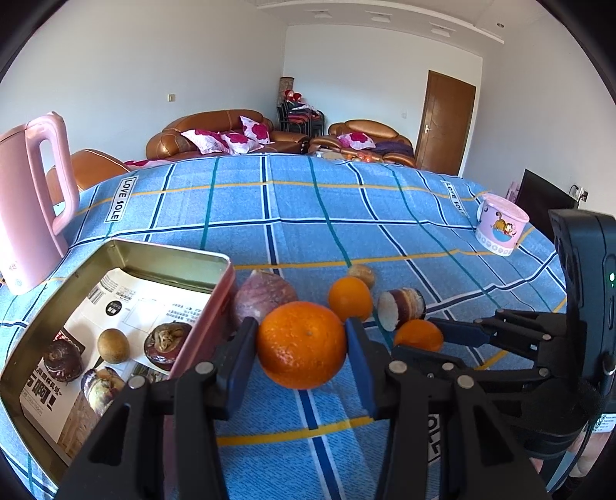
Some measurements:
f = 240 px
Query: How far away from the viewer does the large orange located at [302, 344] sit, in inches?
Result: 3.9 in.
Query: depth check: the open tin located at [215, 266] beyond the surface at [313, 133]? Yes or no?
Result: No.
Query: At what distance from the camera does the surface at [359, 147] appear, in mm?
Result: 2891 mm.
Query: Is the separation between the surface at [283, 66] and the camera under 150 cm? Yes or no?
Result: No.
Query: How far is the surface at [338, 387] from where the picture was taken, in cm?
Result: 13.9 cm.
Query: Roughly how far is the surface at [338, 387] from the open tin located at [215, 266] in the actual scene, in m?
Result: 0.126 m.
